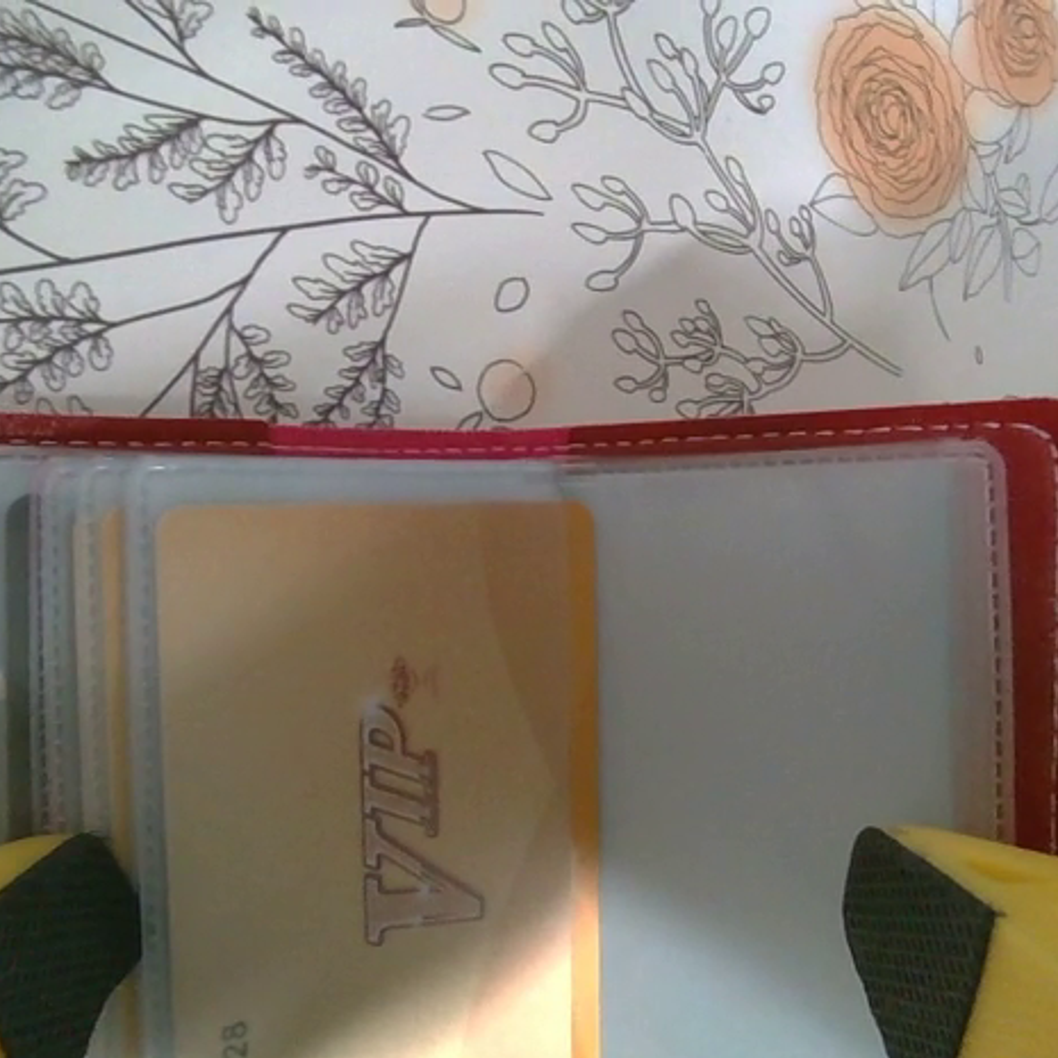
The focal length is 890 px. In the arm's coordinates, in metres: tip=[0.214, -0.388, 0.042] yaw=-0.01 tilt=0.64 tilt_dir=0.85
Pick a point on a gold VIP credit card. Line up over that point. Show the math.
Gold VIP credit card: pixel (374, 774)
Where the gripper would land: (455, 856)
Gap right in the image ≈ -0.010 m
Gap up in the image ≈ 0.010 m
Image right, in the arm's axes = (cos(yaw), sin(yaw)) = (cos(-0.01), sin(-0.01)) = (1.000, -0.010)
Image up, in the arm's axes = (-sin(yaw), cos(yaw)) = (0.010, 1.000)
Move = gap right * image right + gap up * image up = -0.010 * (1.000, -0.010) + 0.010 * (0.010, 1.000) = (-0.010, 0.010) m
Target = tip + move = (0.214, -0.388) + (-0.010, 0.010) = (0.204, -0.378) m
Length of the move = sqrt((-0.010)^2 + 0.010^2) = 0.014 m
Lined up before moving (within 0.02 m)? 0.014 < 0.02, so yes
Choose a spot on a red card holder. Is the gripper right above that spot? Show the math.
Red card holder: pixel (408, 437)
Where the gripper would land: (455, 856)
Gap right in the image ≈ 0.003 m
Gap up in the image ≈ 0.050 m
Image right, in the arm's axes = (cos(yaw), sin(yaw)) = (cos(-0.01), sin(-0.01)) = (1.000, -0.010)
Image up, in the arm's axes = (-sin(yaw), cos(yaw)) = (0.010, 1.000)
Move = gap right * image right + gap up * image up = 0.003 * (1.000, -0.010) + 0.050 * (0.010, 1.000) = (0.004, 0.050) m
Target = tip + move = (0.214, -0.388) + (0.004, 0.050) = (0.218, -0.338) m
Length of the move = sqrt(0.004^2 + 0.050^2) = 0.050 m
Lined up (within 0.02 m)? 0.050 >= 0.02, so no
